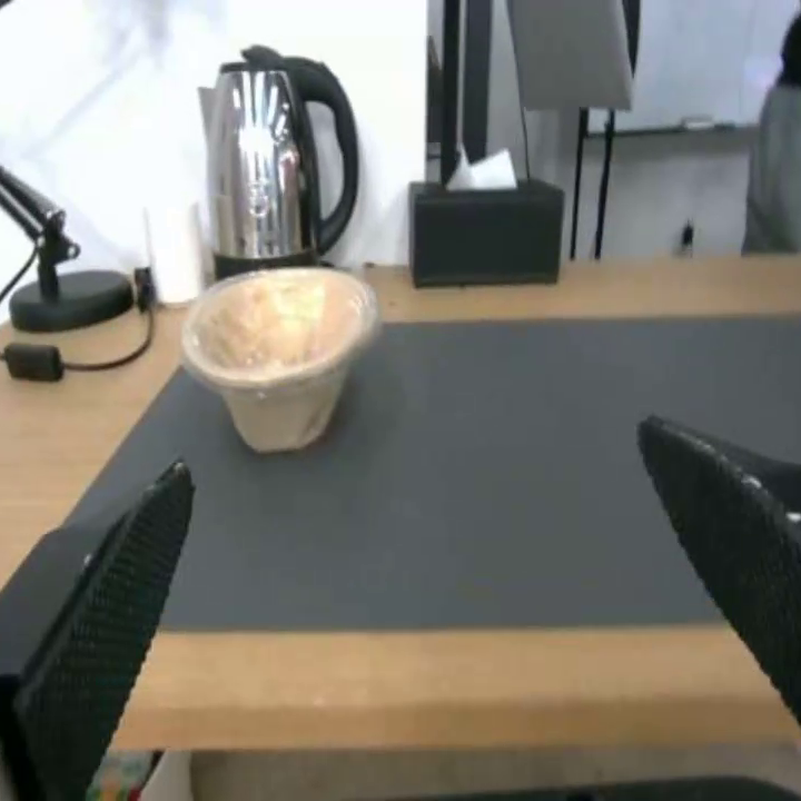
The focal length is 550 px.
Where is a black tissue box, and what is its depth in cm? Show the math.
Position in the image: (491, 235)
Endpoints: (410, 234), (561, 232)
Size in pixels = √((561 - 410)² + (234 - 232)²) = 151 px
Real size ≈ 20.1 cm
Depth = focal length × real size / size in pixels = 550 × 20.1 / 151 = 73.2 cm
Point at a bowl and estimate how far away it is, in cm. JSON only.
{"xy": [273, 337], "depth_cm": 47.3}
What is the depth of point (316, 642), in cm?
25.0
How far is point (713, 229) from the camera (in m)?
2.71
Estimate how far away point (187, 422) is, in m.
0.43
